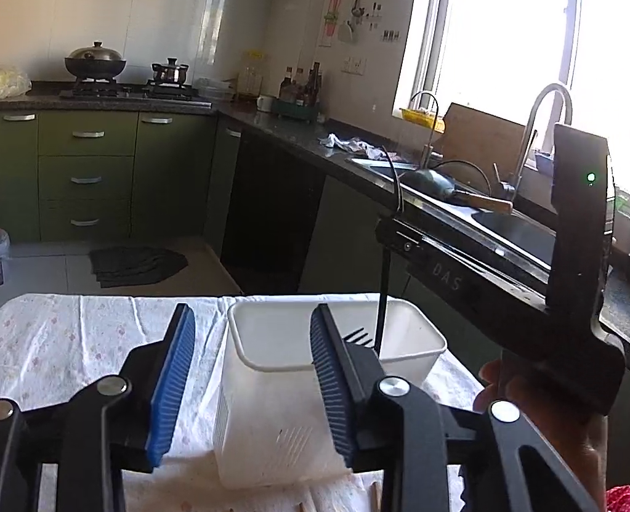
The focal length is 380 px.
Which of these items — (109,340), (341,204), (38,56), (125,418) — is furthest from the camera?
(38,56)

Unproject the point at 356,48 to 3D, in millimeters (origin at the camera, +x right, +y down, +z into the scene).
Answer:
(244, -1022, 1692)

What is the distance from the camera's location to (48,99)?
4.094ft

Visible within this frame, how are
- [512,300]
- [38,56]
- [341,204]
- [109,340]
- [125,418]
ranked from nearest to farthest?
[125,418], [512,300], [109,340], [341,204], [38,56]

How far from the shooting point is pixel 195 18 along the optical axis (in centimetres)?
187.7

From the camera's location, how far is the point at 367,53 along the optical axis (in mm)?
1645

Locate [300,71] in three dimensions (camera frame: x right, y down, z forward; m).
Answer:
(-0.052, -1.015, 1.924)

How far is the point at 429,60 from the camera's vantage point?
152.7 cm

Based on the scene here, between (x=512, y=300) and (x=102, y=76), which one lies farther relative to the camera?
(x=102, y=76)

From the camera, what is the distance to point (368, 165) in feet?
3.846

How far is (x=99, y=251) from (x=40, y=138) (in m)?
0.686

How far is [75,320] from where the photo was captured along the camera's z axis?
379 mm

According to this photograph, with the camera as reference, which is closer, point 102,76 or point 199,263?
point 102,76

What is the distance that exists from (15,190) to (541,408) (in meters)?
1.890

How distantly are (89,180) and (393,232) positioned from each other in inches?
67.03

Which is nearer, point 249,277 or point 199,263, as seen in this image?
point 249,277

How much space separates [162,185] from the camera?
174.7cm

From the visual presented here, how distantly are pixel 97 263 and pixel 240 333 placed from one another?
1.741 meters

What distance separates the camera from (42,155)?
4.307 ft

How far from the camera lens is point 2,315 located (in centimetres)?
33.3

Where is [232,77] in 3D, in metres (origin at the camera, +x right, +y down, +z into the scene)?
(-0.505, -1.144, 2.209)

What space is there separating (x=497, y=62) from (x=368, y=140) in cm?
67.8

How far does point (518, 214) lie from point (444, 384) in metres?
0.848
